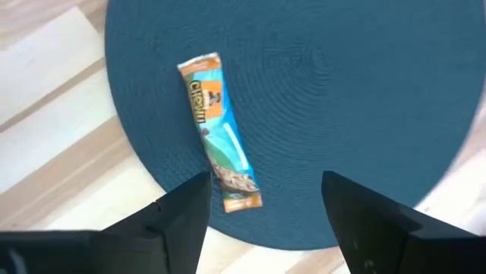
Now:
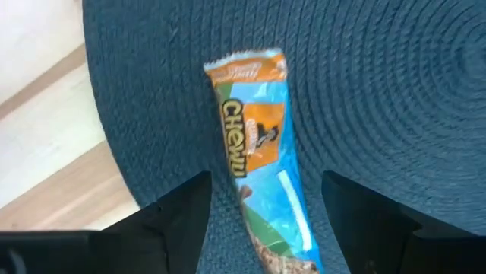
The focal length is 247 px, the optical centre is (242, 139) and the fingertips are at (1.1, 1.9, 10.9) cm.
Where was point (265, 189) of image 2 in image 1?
[217, 131]
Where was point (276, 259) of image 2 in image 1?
[227, 172]
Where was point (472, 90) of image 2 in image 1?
[320, 75]
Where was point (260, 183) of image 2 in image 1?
[214, 128]
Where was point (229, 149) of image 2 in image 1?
[194, 108]
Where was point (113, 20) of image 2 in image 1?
[122, 44]
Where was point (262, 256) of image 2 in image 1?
[218, 172]
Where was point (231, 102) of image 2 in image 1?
[194, 82]
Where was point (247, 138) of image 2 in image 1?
[204, 100]
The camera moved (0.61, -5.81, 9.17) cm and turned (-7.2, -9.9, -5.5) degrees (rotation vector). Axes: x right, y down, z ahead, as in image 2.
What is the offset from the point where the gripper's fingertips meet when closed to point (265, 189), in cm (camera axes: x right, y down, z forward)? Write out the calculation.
Match in image 1: (217, 131)
Lens distortion: small
Without the rotation = (217, 131) rotated by (7.2, 9.9, 5.5) degrees = (262, 99)
Disparity in y = 99 - 189 = -90 px
Pixels from centre = 99 - 139 = -40 px
Depth = (focal length * move down - pixels from centre * move ahead) / disparity = (247 * (-5.81) - (-40) * 9.17) / (-90) = (-1435.07 - (-366.8)) / (-90) = -1068.27 / (-90) = 11.9 cm
Right of the camera = (x - centre x) * depth / focal length = (265 - 242) * 11.9 / 247 = 1.1 cm
Down from the camera = (y - centre y) * depth / focal length = (189 - 139) * 11.9 / 247 = 2.4 cm
From the fingertips = (right, down, depth) - fingertips = (1.1, 2.4, 11.9) - (1.1, 1.9, 10.9) = (0.0, 0.5, 1.0) cm
Between the fingers? maybe
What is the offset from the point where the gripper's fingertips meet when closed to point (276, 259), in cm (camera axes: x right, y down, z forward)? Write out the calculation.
Match in image 1: (227, 172)
Lens distortion: small
Without the rotation = (227, 172) rotated by (7.2, 9.9, 5.5) degrees = (268, 141)
Disparity in y = 141 - 259 = -118 px
Pixels from centre = 141 - 139 = 2 px
Depth = (focal length * move down - pixels from centre * move ahead) / disparity = (247 * (-5.81) - 2 * 9.17) / (-118) = (-1435.07 - 18.34) / (-118) = -1453.41 / (-118) = 12.3 cm
Right of the camera = (x - centre x) * depth / focal length = (276 - 242) * 12.3 / 247 = 1.7 cm
Down from the camera = (y - centre y) * depth / focal length = (259 - 139) * 12.3 / 247 = 6.0 cm
From the fingertips = (right, down, depth) - fingertips = (1.7, 6.0, 12.3) - (1.1, 1.9, 10.9) = (0.6, 4.1, 1.4) cm
Between the fingers? no
